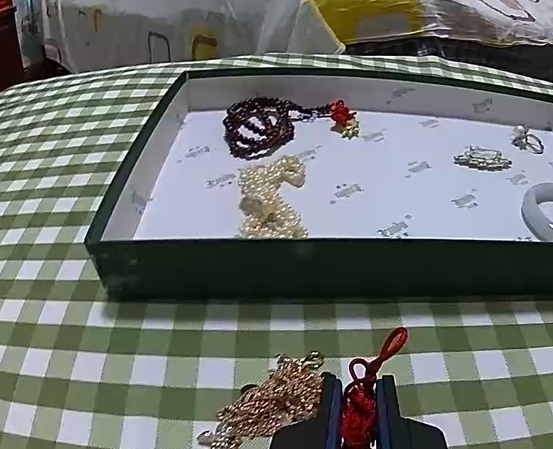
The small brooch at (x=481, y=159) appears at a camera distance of 29.0 centimeters.
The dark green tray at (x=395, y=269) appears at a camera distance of 18.2 centimeters.
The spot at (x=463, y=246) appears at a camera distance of 17.2 centimeters.
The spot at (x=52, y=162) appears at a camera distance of 31.2 centimeters.
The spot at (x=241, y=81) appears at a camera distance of 34.3 centimeters.
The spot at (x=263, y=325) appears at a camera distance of 18.6 centimeters.
